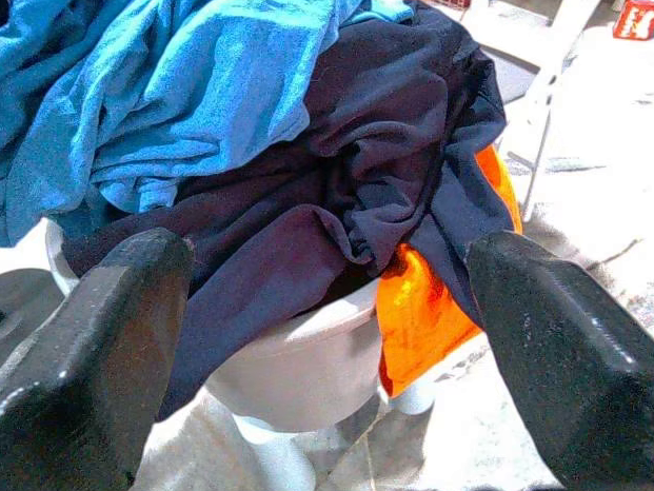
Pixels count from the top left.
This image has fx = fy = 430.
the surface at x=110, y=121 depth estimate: 20.0 cm
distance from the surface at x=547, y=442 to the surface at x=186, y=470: 81.7 cm
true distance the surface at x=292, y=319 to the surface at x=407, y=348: 5.7 cm
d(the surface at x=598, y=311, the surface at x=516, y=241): 2.9 cm
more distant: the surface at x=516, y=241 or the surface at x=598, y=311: the surface at x=516, y=241
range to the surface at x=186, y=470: 75.0 cm
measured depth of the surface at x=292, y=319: 20.4 cm
